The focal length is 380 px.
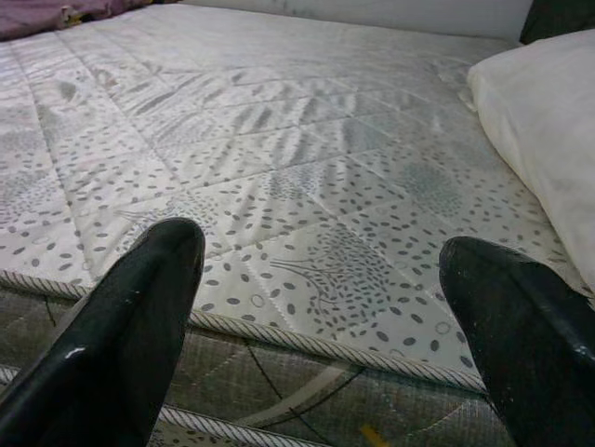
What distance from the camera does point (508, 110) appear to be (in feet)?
1.596

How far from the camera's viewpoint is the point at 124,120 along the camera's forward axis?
0.488 metres

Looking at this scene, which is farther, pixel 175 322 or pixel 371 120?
pixel 371 120

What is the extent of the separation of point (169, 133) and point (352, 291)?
31.8cm

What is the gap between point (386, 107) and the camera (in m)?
0.613

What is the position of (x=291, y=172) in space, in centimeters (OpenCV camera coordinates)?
(-1.0, -5.3, 40.6)

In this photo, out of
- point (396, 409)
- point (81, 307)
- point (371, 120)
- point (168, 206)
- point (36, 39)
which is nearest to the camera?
point (81, 307)

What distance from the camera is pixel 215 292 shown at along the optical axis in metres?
0.261

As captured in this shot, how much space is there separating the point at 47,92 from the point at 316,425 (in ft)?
1.926

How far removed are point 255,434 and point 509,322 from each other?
22.6 cm

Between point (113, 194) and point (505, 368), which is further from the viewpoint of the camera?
point (113, 194)

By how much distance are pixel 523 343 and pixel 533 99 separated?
466mm

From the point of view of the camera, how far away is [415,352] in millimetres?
235

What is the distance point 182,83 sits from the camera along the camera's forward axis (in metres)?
0.627

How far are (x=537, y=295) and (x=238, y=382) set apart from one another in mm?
207

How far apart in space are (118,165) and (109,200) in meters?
0.068

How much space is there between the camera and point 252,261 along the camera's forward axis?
289 millimetres

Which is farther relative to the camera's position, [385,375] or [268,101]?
[268,101]

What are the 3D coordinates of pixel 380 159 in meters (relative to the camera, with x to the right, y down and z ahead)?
(0.096, -0.075, 0.452)

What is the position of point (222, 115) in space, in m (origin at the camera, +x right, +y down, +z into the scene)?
(-0.108, -0.148, 0.524)

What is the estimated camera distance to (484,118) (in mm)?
552

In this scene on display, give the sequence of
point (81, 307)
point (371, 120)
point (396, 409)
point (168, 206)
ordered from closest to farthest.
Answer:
point (81, 307) → point (396, 409) → point (168, 206) → point (371, 120)

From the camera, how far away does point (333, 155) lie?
1.476 ft
